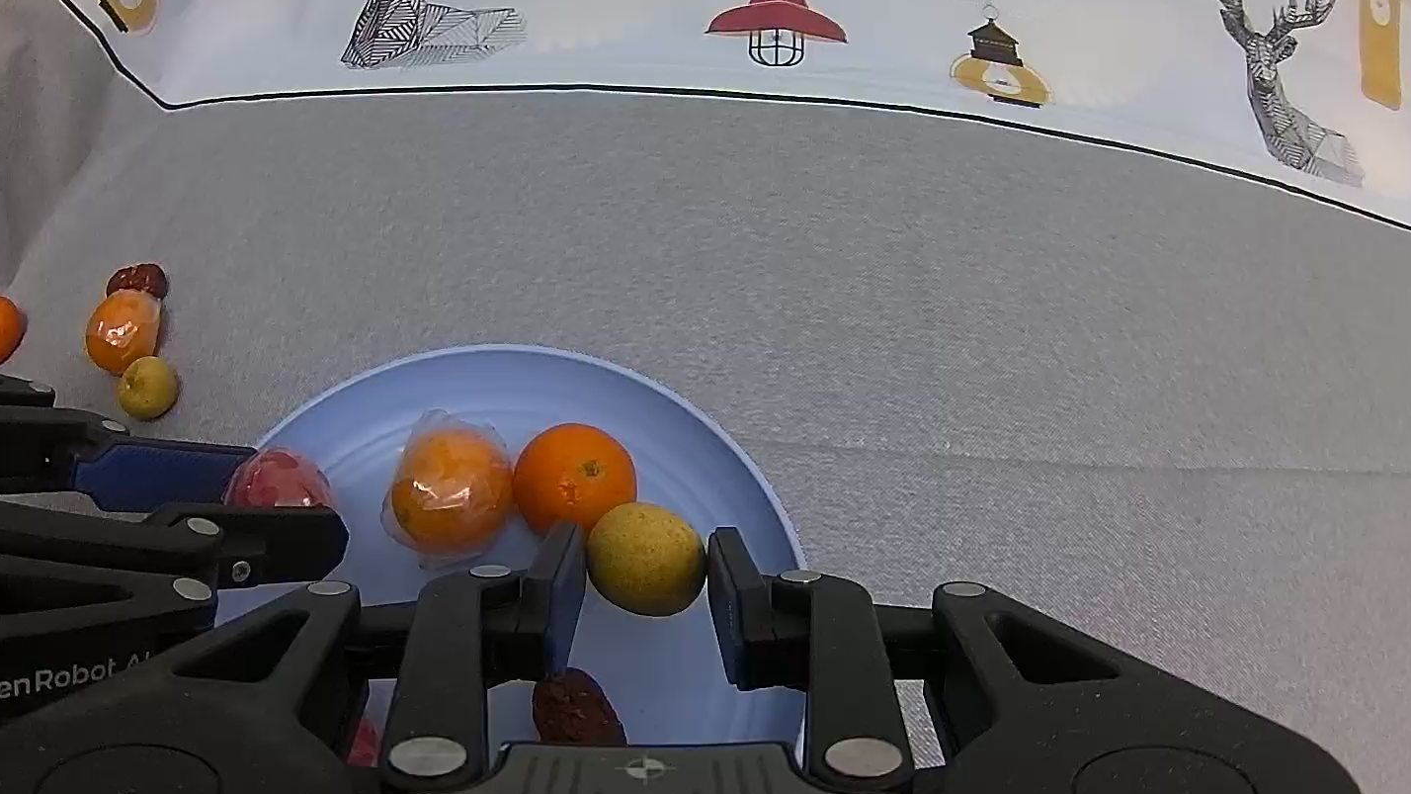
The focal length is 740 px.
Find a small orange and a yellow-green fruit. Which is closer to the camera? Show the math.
Small orange: pixel (574, 472), depth ≈ 21.4 cm
Yellow-green fruit: pixel (645, 556), depth ≈ 13.7 cm
Compare the depths: 13.7 < 21.4
Closer: yellow-green fruit
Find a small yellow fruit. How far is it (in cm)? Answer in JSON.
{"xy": [146, 391], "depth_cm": 25.6}
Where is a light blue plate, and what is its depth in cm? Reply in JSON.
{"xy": [656, 667], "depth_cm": 20.7}
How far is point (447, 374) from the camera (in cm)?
25.1
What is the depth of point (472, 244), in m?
0.320
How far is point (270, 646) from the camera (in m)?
0.078
